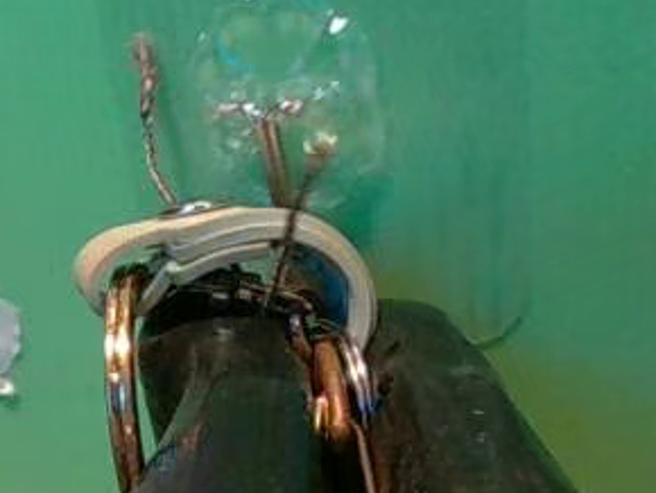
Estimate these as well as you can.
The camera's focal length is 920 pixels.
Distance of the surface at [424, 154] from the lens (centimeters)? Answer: 9.9 centimeters from the camera.
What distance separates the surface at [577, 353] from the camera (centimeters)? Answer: Close to 9.8 centimeters.
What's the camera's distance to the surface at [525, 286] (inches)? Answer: About 3.9 inches.
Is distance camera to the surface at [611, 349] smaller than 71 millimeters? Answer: No
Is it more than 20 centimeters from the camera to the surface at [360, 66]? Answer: No
